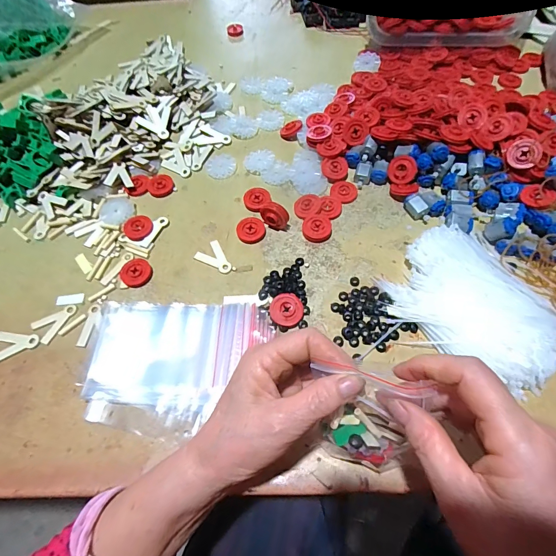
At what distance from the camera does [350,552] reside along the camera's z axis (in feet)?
2.644

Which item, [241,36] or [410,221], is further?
[241,36]

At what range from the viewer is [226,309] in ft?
1.119

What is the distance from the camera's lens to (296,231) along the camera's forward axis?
0.397m

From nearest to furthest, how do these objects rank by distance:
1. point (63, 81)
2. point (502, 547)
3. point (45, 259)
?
point (502, 547) < point (45, 259) < point (63, 81)

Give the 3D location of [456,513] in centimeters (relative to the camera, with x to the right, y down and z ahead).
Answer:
(8.8, 11.6, 17.0)

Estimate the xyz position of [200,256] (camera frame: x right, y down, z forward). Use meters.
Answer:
(-0.086, -0.024, 0.384)

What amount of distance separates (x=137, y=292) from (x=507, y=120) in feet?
1.504

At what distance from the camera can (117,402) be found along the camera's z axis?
310 mm

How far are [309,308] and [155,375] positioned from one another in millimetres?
161

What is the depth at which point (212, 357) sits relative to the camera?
1.061 ft

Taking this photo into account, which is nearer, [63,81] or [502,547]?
[502,547]

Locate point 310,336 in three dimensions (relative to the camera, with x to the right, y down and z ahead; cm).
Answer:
(2.2, 4.0, 23.5)

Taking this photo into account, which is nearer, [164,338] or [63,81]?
[164,338]

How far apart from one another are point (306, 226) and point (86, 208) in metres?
0.266

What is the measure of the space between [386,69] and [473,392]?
513 mm

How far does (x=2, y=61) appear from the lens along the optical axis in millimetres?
543

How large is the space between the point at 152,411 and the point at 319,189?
0.991 ft

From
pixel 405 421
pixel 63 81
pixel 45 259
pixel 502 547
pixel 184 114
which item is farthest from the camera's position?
pixel 63 81

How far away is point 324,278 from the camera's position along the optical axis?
0.366 meters

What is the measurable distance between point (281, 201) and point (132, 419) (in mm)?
281

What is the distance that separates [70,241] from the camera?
402 mm

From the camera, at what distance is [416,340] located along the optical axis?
32.9 cm
